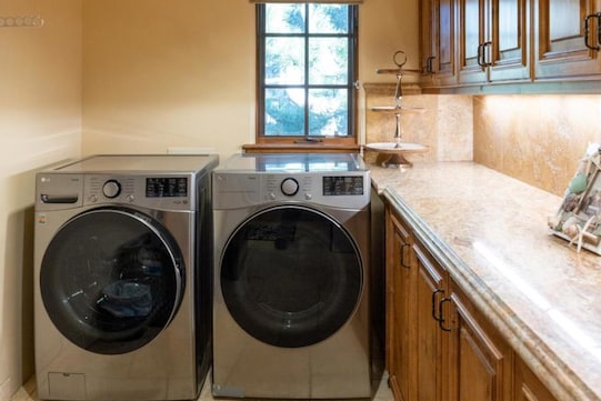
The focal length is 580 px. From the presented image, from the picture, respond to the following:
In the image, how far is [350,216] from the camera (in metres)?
2.48

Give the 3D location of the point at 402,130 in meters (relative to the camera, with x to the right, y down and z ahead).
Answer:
(0.59, -0.40, 3.37)

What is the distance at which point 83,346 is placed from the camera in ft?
8.15

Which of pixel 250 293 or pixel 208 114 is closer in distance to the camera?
pixel 250 293

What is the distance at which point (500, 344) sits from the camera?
1159mm

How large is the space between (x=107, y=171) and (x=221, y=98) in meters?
1.02

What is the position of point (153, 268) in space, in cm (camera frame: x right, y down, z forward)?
(-62, 29, 245)

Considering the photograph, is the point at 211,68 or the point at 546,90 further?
the point at 211,68

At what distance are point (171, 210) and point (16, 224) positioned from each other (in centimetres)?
73

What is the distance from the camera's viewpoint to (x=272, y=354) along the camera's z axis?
2.55m

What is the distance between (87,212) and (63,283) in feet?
1.08

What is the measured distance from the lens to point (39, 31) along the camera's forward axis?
274 cm

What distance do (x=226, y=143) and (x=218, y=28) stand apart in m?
0.65

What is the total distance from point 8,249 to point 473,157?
248 centimetres

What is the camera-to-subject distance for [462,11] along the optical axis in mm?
2475

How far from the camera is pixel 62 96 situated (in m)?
3.03

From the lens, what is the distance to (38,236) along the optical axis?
2445 mm

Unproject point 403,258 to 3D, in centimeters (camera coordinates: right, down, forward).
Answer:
(38, 21, 216)

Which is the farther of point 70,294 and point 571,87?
point 70,294

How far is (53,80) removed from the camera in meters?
2.91

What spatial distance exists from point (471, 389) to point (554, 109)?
1.37 metres

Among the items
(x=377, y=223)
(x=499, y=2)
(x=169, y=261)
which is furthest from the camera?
(x=377, y=223)

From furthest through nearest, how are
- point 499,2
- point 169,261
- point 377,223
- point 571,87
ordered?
point 377,223
point 169,261
point 499,2
point 571,87
